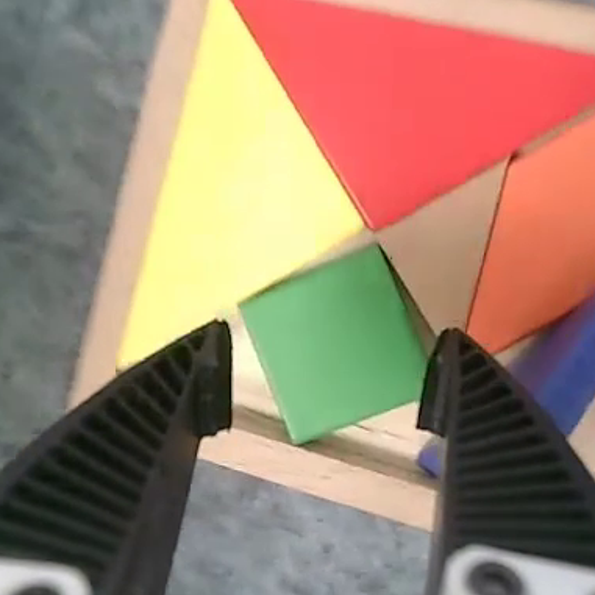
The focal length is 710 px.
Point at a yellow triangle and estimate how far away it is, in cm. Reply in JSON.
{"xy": [219, 195], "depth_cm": 17.7}
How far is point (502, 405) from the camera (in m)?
0.104
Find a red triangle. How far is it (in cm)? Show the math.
Pixel: (406, 94)
Edges: (400, 217), (437, 24)
Span in the image = √((437 − 400)² + (217 − 24)²) = 197 px
Actual span ≈ 4.6 cm
Depth = focal length × actual span ÷ span in the image = 710 × 4.6 ÷ 197 = 16.6 cm
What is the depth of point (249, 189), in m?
0.175
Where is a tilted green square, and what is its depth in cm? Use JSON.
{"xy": [331, 341], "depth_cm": 16.7}
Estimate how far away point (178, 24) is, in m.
0.180
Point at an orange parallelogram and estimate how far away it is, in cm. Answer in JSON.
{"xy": [555, 227], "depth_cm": 15.9}
